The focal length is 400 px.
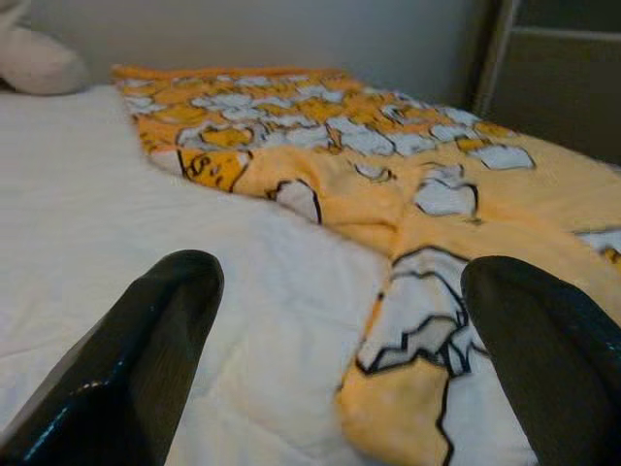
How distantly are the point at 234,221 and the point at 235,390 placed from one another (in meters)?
0.236

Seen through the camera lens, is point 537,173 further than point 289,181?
Yes

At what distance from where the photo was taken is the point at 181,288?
79 mm

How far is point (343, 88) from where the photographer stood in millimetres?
1167

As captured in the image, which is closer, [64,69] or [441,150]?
[441,150]

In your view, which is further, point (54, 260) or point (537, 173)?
point (537, 173)

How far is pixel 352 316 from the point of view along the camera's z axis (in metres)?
0.357

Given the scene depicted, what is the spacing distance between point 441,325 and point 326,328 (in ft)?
0.319

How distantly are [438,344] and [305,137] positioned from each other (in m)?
0.532

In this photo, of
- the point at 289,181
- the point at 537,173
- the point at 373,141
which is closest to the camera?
the point at 289,181

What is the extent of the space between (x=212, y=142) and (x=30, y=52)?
0.597 m

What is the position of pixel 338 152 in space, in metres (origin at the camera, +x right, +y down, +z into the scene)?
(0.041, -0.142, 0.701)

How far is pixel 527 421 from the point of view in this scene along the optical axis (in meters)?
0.078

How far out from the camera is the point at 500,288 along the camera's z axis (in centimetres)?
8.8

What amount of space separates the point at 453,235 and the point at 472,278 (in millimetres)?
319

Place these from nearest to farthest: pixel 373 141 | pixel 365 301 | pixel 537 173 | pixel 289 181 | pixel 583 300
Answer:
pixel 583 300, pixel 365 301, pixel 289 181, pixel 537 173, pixel 373 141

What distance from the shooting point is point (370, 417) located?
28.3 centimetres

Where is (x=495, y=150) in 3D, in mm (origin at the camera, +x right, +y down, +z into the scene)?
(342, -156, 748)

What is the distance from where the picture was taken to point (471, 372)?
1.040 feet

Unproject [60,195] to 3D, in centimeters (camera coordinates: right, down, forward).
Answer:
(-34.0, -5.0, 52.3)

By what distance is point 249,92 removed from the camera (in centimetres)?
106.3

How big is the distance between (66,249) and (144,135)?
13.94 inches

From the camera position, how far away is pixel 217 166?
57.9 centimetres
